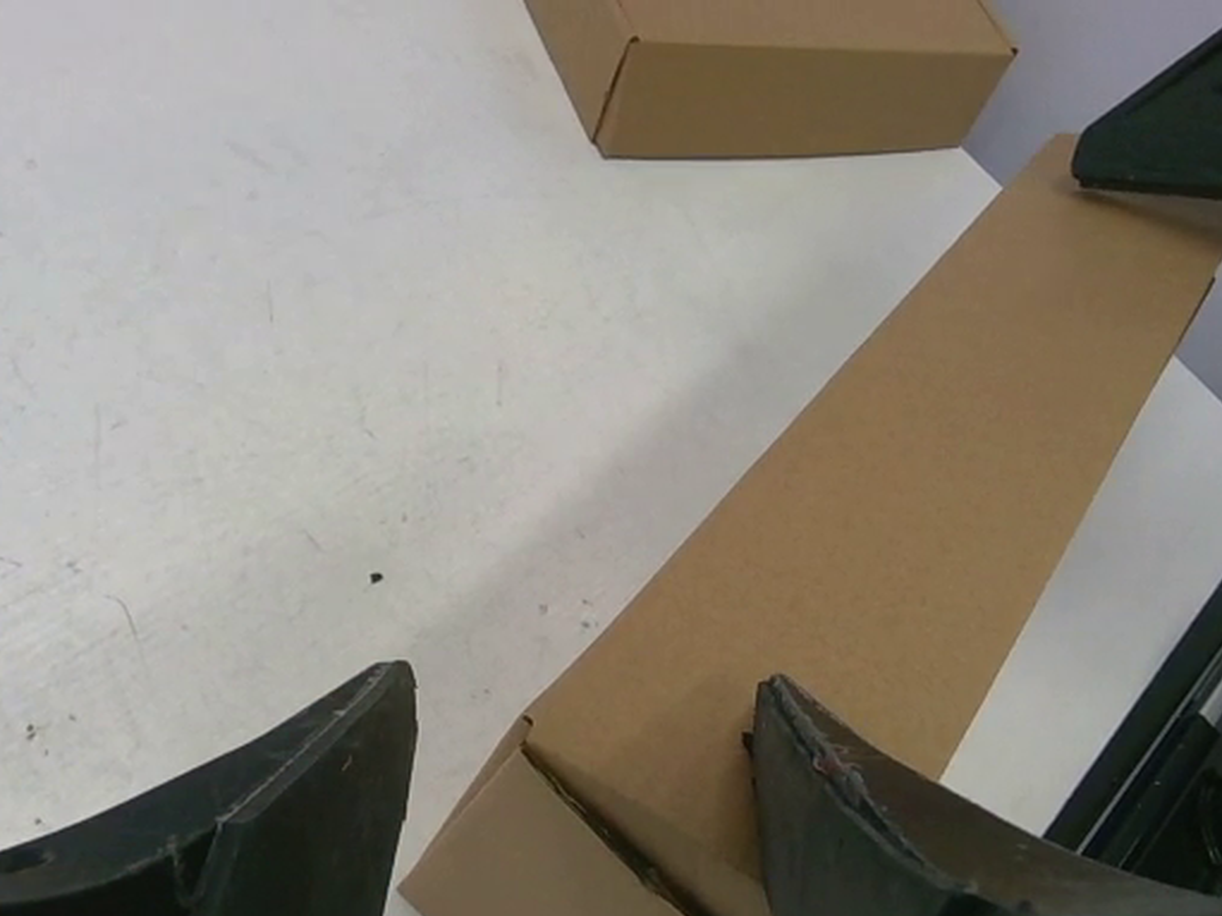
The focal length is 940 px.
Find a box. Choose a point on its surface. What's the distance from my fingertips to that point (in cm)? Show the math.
Where the fingertips would meet: pixel (577, 693), depth ≈ 14.9 cm
Box: pixel (883, 551), depth ≈ 17.5 cm
Forward = object depth − fingertip depth = 17.5 − 14.9 = 2.6 cm
Right of the fingertips ≈ 5.6 cm
Down from the fingertips ≈ -2.3 cm
Distance = √(forward² + right² + down²) = √(2.6² + 5.6² + (-2.3)²) = 6.6 cm
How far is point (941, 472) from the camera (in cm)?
18.7
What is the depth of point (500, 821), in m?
0.18
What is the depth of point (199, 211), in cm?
38.8
